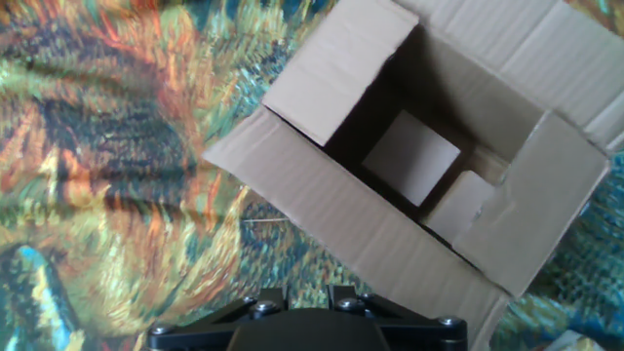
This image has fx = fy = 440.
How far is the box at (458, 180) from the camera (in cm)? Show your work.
True span ≈ 20.3 cm
Opposite edges: (291, 61), (553, 248)
Span in the image = √((553 - 291)² + (248 - 61)²) = 322 px
Distance = focal length × true span / span in the image = 440 × 20.3 / 322 = 27.7 cm
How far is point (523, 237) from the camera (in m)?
0.27
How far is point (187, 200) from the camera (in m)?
0.43
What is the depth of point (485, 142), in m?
0.41
